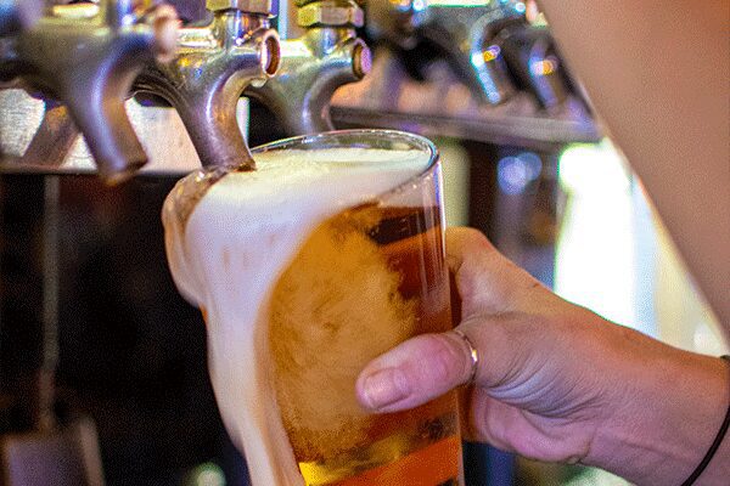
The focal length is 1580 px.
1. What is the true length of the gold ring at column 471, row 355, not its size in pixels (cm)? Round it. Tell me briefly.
It's 2cm long.
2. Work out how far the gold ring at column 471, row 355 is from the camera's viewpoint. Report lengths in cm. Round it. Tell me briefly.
Estimated at 57cm.
